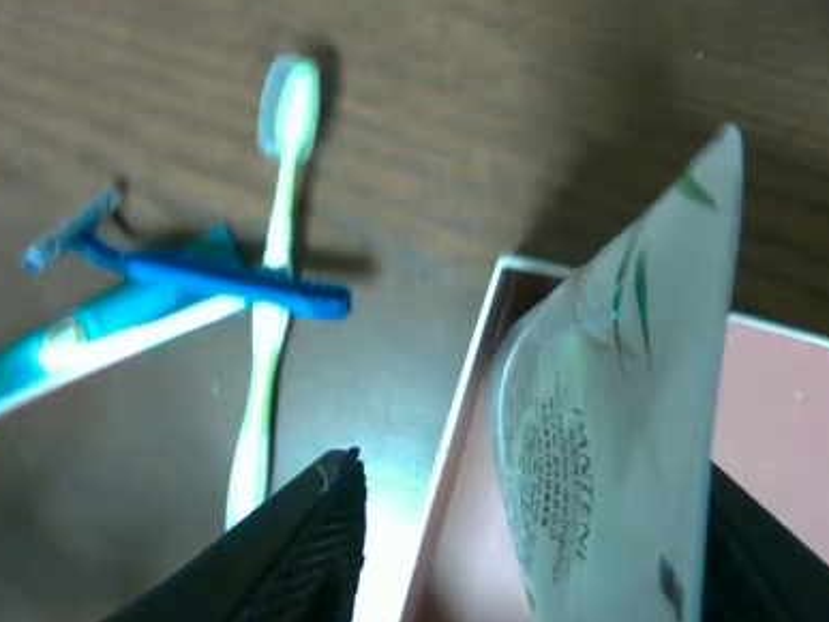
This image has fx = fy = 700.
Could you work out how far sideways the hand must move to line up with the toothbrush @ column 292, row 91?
82 mm left.
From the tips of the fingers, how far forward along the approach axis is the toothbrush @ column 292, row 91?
~185 mm.
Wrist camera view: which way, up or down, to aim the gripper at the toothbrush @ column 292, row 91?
Up.
